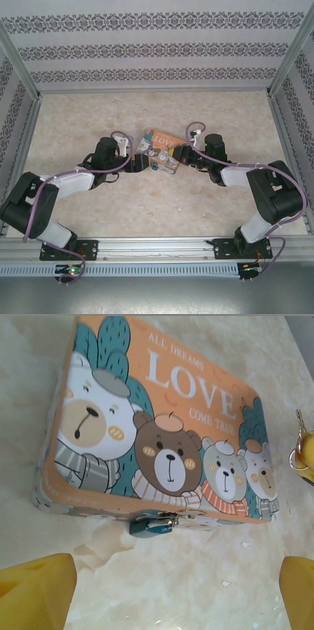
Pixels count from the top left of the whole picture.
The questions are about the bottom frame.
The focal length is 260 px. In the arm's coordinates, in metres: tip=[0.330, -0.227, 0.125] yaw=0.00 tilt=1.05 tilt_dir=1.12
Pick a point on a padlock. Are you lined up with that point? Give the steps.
Padlock: at (154, 524)
Spot straight below the gripper: (78, 580)
Gap right in the image ≈ 0.037 m
Gap up in the image ≈ 0.037 m
Image right, in the arm's axes = (cos(yaw), sin(yaw)) = (cos(0.00), sin(0.00)) = (1.000, 0.000)
Image up, in the arm's axes = (-sin(yaw), cos(yaw)) = (0.000, 1.000)
Move = gap right * image right + gap up * image up = 0.037 * (1.000, 0.000) + 0.037 * (0.000, 1.000) = (0.037, 0.037) m
Target = tip + move = (0.330, -0.227) + (0.037, 0.037) = (0.367, -0.190) m
Distance to move = sqrt(0.037^2 + 0.037^2) = 0.052 m
Lined up (within 0.02 m)? 0.052 >= 0.02, so no
